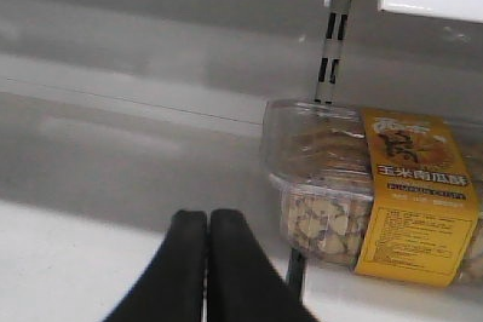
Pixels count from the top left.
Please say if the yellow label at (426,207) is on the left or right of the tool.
right
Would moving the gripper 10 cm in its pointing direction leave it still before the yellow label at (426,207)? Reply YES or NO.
YES
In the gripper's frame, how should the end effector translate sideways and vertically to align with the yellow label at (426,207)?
15.9 cm to the right, 15.3 cm down
